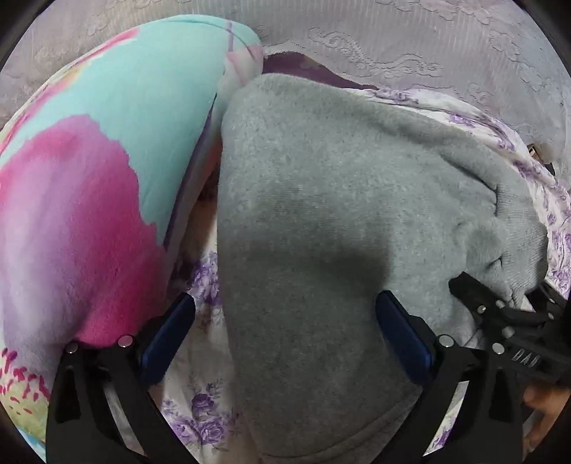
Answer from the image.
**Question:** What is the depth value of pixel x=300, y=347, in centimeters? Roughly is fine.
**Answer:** It's 10 centimeters away.

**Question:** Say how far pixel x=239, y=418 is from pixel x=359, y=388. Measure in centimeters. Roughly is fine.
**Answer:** Roughly 8 centimeters in a straight line.

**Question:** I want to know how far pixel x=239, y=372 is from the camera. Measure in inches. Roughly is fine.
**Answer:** Roughly 4 inches from the viewpoint.

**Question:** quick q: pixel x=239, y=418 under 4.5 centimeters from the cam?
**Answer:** No.

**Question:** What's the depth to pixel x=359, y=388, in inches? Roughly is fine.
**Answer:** About 4 inches.

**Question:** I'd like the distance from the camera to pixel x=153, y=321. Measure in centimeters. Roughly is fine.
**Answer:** It's roughly 8 centimeters from the lens.

